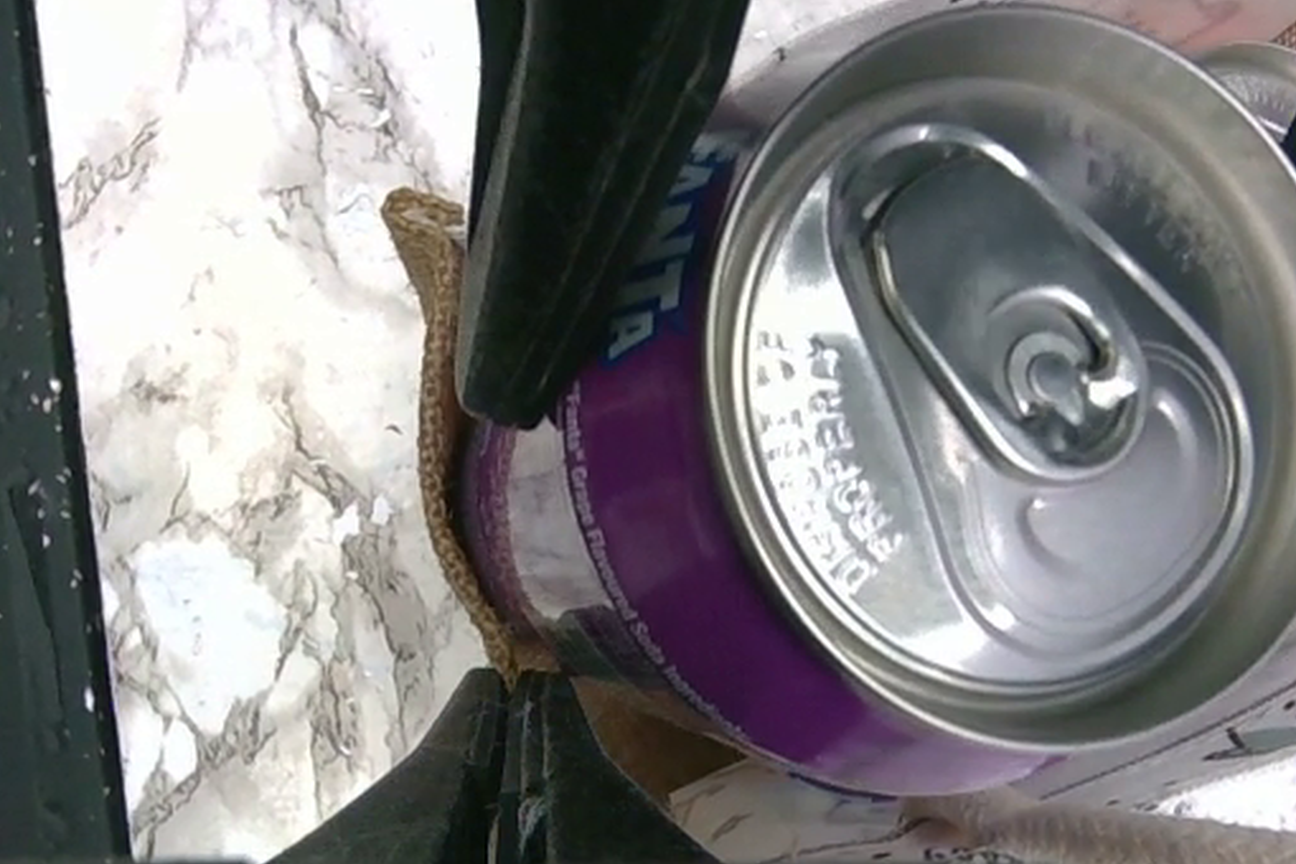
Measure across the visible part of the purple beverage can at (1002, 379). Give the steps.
Physical span ≈ 6.1 cm
Edges: (731, 737), (1223, 89)
Apparent span = √((1223 − 731)² + (737 − 89)²) = 814 px
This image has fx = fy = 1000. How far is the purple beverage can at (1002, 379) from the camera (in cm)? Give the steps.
Distance = focal length × physical span ÷ apparent span = 1000 × 6.1 ÷ 814 = 7.5 cm
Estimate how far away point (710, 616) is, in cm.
7.5
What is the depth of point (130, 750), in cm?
28.8
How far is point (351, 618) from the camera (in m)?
0.294
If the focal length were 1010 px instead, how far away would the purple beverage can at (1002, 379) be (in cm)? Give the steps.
Distance = focal length × physical span ÷ apparent span = 1010 × 6.1 ÷ 814 = 7.6 cm
